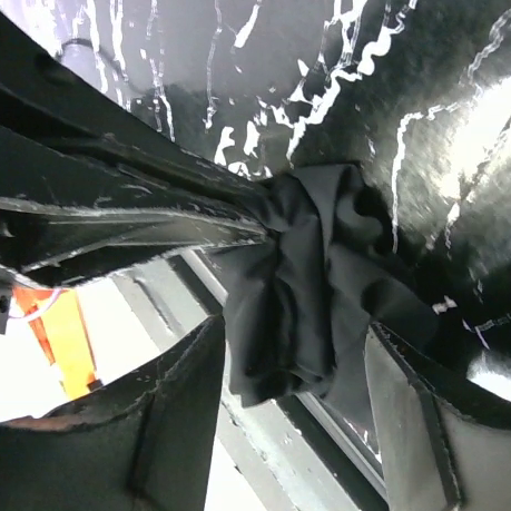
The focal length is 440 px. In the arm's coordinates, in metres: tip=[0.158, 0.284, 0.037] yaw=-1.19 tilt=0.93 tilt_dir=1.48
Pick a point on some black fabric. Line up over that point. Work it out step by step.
Black fabric: at (308, 288)
Where the gripper would land: (327, 311)
Error right in the picture ≈ -0.008 m
Error up in the picture ≈ 0.007 m
Picture right, in the arm's axes = (cos(yaw), sin(yaw)) = (cos(-1.19), sin(-1.19)) = (0.372, -0.928)
Picture up, in the arm's axes = (-sin(yaw), cos(yaw)) = (0.928, 0.372)
Move = error right * picture right + error up * picture up = -0.008 * (0.372, -0.928) + 0.007 * (0.928, 0.372) = (0.004, 0.010) m
Goal = tip + move = (0.158, 0.284) + (0.004, 0.010) = (0.162, 0.294) m
Distance to move = sqrt(0.004^2 + 0.010^2) = 0.011 m
Lined up before the move (within 0.02 m)? 0.011 < 0.02, so yes
